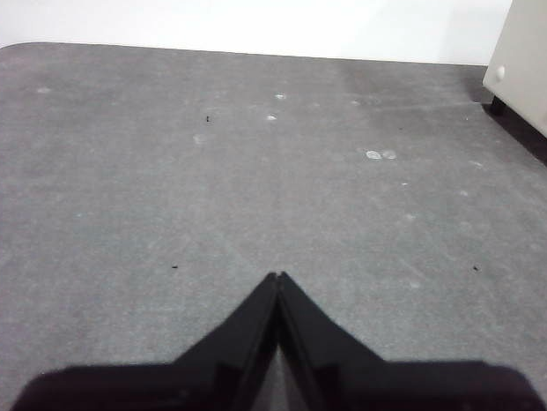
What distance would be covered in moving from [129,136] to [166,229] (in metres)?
0.162

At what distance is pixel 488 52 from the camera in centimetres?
71.7

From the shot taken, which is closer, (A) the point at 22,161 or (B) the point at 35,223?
(B) the point at 35,223

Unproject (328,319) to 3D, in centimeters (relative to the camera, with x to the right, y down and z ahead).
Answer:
(1.3, 2.7, 9.4)

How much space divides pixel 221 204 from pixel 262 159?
0.087m

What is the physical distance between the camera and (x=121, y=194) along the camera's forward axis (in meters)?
0.341

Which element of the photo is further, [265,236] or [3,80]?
[3,80]

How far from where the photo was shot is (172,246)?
294 mm

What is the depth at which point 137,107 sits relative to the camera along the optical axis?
1.590 feet

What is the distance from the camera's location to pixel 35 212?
314 mm

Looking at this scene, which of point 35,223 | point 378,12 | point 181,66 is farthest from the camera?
point 378,12

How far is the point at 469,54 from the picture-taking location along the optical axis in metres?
0.717

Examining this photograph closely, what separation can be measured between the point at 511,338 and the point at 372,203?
14.9cm

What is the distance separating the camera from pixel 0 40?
0.663m

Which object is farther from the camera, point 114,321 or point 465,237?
point 465,237

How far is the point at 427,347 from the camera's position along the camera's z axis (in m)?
0.238

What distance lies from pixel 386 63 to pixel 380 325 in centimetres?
56.4

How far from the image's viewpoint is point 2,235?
292 millimetres

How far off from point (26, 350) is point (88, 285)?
0.167ft

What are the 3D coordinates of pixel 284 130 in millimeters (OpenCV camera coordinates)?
(12, -87, 463)

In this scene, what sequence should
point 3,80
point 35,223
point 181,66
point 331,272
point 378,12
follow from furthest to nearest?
1. point 378,12
2. point 181,66
3. point 3,80
4. point 35,223
5. point 331,272

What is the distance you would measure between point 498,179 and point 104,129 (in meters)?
0.411

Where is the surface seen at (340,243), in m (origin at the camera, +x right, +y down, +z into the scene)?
(0.052, 0.030, 0.309)
